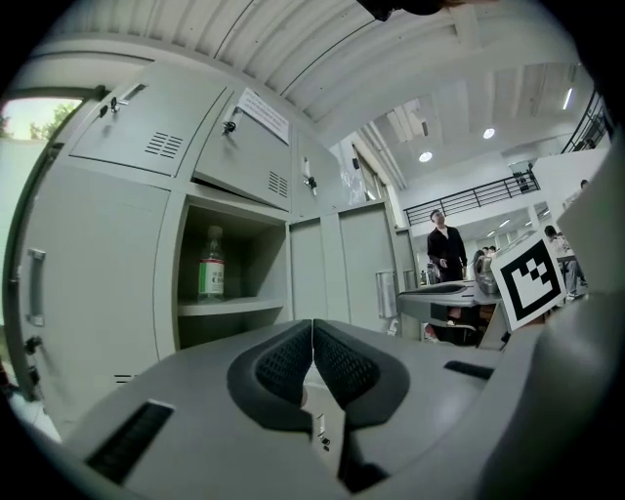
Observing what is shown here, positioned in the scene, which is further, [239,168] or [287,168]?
[287,168]

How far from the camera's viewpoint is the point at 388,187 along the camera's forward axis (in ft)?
17.875

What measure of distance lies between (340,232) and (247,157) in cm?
29.5

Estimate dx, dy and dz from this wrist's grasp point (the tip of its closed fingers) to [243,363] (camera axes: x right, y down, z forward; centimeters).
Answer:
(-3.8, -0.3, -5.9)

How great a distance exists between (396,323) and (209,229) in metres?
0.505

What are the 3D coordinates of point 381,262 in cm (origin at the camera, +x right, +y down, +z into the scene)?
(13.9, 3.0, 29.0)

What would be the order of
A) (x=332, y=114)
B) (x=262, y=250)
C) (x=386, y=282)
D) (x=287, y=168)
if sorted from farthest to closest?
(x=332, y=114) → (x=262, y=250) → (x=287, y=168) → (x=386, y=282)

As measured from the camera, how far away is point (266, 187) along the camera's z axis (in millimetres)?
356

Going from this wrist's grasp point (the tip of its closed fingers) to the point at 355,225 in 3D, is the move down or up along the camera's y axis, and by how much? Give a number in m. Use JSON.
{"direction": "up", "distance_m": 0.105}

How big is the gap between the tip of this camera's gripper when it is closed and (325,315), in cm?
23.1

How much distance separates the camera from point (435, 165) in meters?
4.583

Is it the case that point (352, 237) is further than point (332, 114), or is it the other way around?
point (332, 114)

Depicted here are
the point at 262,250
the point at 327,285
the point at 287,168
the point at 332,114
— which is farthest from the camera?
the point at 332,114

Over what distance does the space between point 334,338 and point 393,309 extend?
0.234 metres

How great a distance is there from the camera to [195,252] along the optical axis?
1.491ft

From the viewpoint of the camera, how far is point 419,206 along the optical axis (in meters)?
5.030

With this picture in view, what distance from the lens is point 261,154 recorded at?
357 millimetres

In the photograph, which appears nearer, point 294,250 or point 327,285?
point 327,285

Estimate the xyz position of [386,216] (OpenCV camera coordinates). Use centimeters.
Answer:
(15.7, -6.8, 30.0)

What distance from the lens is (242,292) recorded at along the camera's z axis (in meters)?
0.570

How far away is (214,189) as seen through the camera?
268mm

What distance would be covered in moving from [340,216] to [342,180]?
51.7 centimetres

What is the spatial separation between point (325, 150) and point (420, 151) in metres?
6.250

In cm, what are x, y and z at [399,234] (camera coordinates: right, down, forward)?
(31.7, -4.8, 50.2)

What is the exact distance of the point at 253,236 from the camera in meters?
0.513

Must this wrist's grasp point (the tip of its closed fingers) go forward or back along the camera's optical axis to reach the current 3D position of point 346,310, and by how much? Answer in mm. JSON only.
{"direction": "forward", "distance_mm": 188}

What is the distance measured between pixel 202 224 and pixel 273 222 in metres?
0.200
